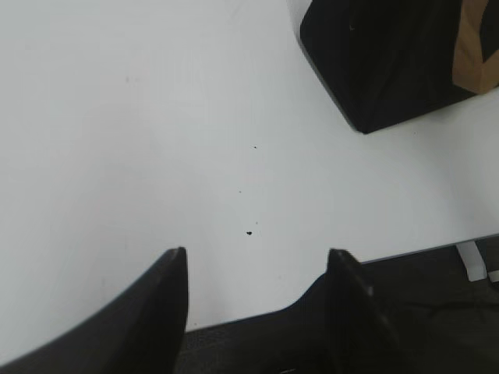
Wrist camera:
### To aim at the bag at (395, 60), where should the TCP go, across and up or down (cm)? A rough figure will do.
Right 12 centimetres, up 5 centimetres.

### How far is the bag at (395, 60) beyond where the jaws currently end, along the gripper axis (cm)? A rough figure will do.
24 centimetres.

